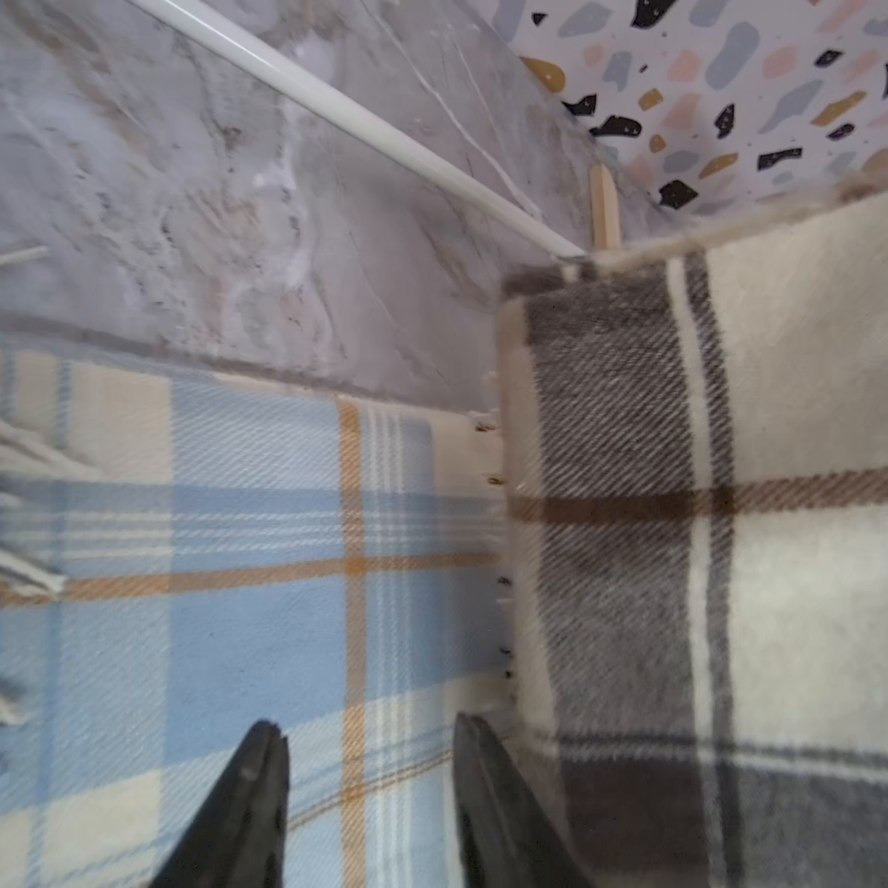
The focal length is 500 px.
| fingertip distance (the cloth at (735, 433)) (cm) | 14.6 |
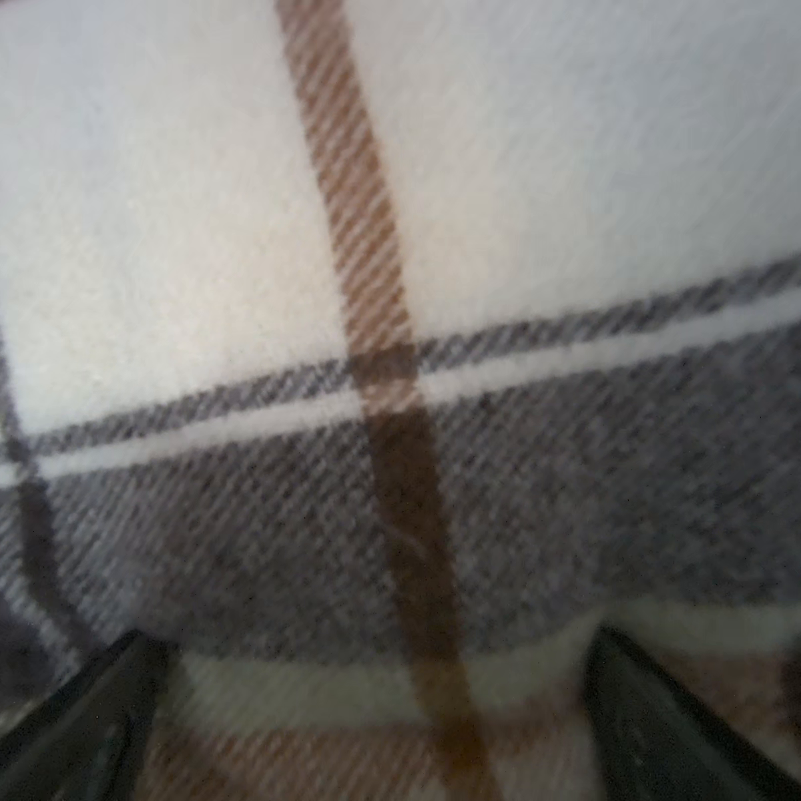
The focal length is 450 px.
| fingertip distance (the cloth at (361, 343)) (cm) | 6.2 |
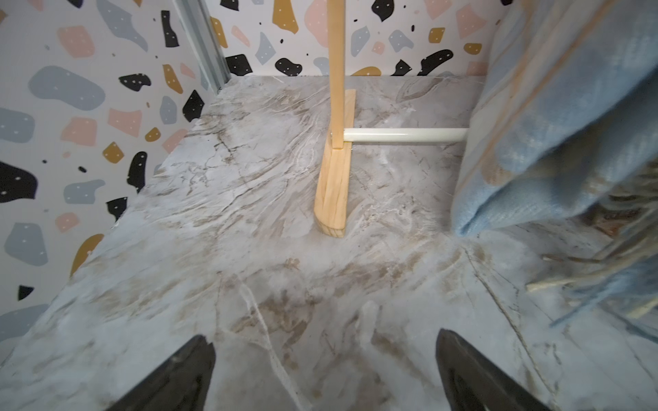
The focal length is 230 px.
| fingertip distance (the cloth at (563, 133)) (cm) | 13.7 |
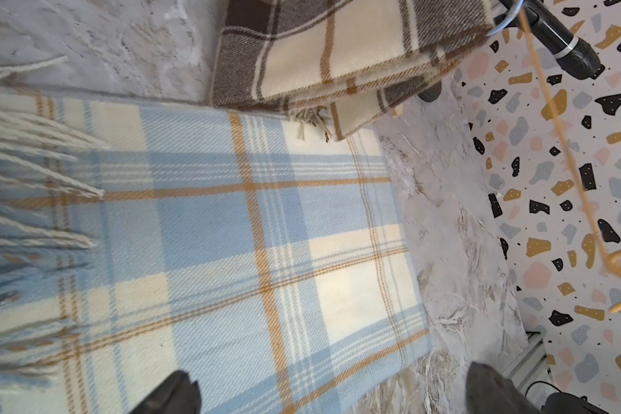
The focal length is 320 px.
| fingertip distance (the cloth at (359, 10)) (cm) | 26.9 |
